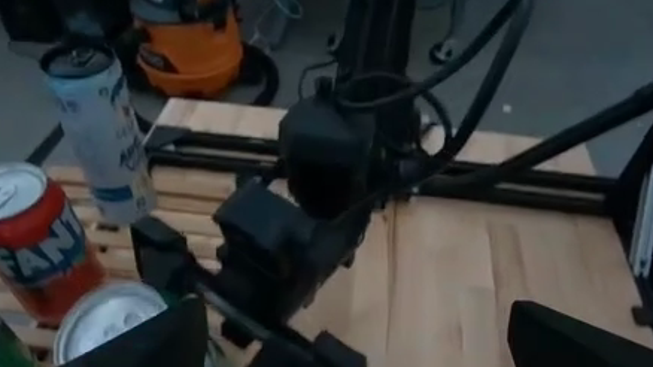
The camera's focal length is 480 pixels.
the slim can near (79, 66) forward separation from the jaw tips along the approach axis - 11 in.
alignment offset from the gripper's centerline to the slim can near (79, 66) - 8 in to the left, then 2 in up.
